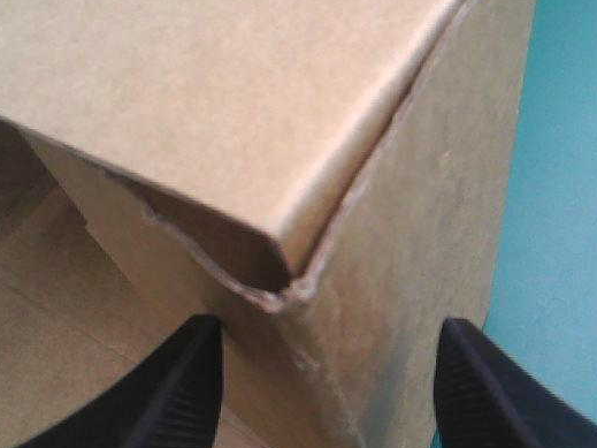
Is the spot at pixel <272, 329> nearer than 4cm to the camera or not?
No.
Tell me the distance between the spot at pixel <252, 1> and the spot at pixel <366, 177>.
3.6cm.
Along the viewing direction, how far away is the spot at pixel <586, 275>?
24.8cm.
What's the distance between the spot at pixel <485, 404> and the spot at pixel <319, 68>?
5.8cm.
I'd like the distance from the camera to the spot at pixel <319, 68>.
7.8cm.
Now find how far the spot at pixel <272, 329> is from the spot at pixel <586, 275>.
20.8cm.
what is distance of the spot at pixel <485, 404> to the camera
9.1cm.
